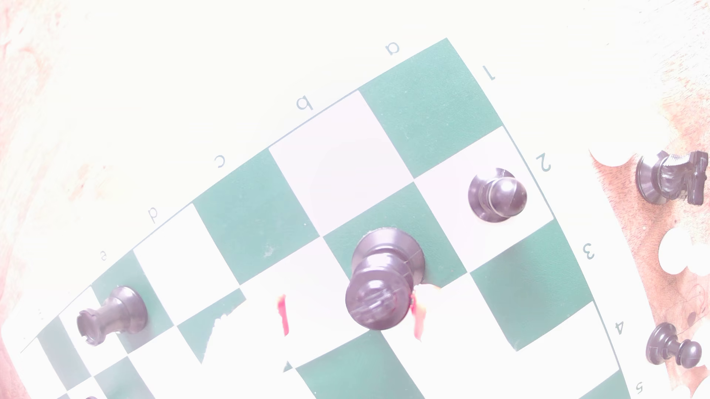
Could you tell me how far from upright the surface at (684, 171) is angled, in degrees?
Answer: Around 2°.
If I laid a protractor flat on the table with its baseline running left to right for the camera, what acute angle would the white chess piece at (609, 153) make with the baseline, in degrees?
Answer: Around 2°.
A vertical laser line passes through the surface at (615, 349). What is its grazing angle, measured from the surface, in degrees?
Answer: Around 89°.
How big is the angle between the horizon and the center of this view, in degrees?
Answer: Around 83°.
